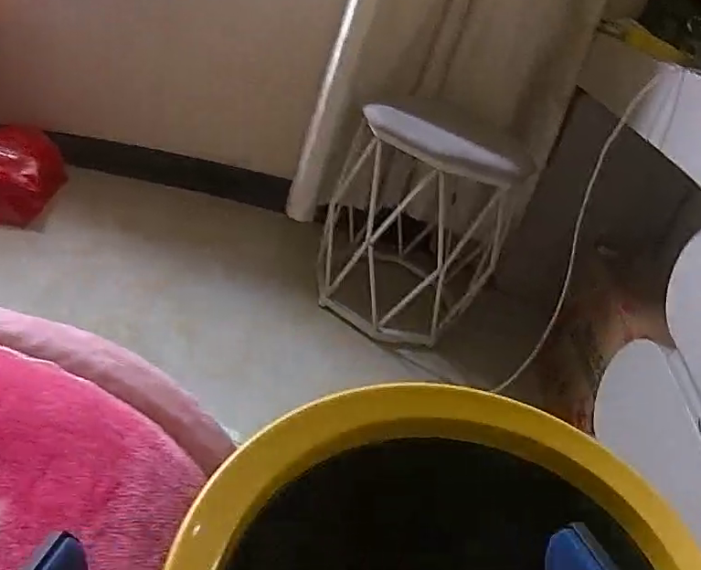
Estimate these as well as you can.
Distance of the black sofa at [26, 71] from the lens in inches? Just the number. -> no black sofa in view
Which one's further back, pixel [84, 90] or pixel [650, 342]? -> pixel [84, 90]
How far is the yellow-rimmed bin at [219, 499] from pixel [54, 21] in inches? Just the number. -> 56.8
